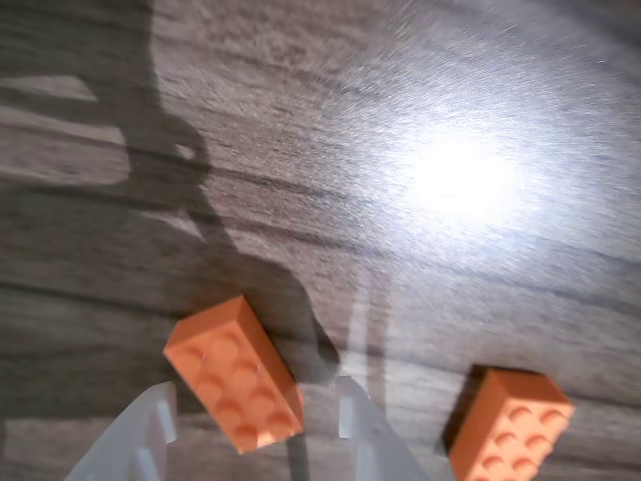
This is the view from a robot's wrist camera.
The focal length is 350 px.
The estimated distance from the desk at pixel column 401, row 252 to the point at column 504, row 48 is 4 cm.
The camera is separated from the desk at pixel column 401, row 252 by 7 cm.
In camera coordinates, the point at column 329, row 126 has a depth of 6 cm.
From the viewpoint of this photo, the point at column 80, row 269 is 7 cm away.
In camera coordinates, the point at column 248, row 428 has a depth of 8 cm.
